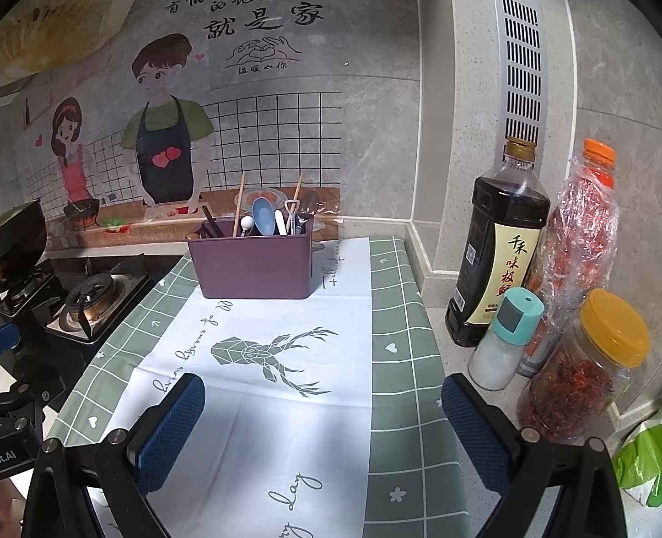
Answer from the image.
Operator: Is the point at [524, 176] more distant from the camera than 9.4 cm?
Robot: yes
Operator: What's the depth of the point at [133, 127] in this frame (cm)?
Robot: 47.9 cm
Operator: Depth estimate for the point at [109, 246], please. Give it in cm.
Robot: 63.5 cm
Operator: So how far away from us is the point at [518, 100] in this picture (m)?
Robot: 0.250 m
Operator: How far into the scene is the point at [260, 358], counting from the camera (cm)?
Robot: 32.4 cm
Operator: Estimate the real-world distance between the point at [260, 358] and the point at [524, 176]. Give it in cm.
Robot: 36.8 cm
